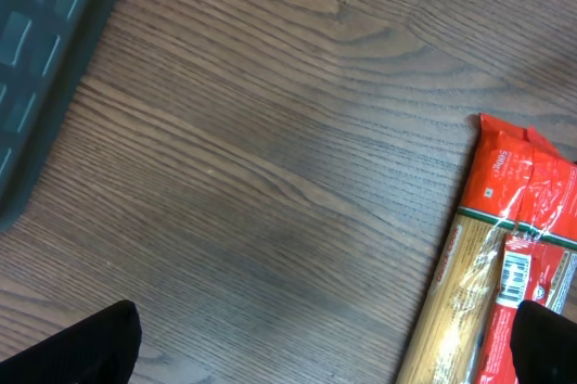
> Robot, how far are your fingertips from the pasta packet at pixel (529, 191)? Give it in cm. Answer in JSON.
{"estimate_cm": 18.1}
